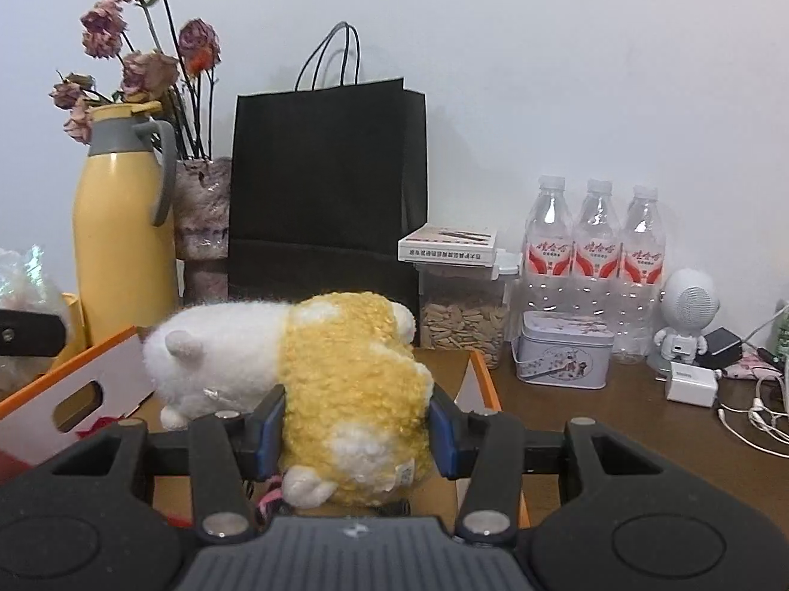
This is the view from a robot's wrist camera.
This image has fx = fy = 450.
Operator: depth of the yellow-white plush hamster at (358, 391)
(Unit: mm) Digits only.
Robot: 123
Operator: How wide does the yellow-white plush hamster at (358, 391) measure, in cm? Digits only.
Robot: 4.2
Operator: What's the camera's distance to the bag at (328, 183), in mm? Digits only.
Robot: 526
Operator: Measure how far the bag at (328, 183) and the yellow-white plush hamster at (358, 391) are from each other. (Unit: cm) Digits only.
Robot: 43.2
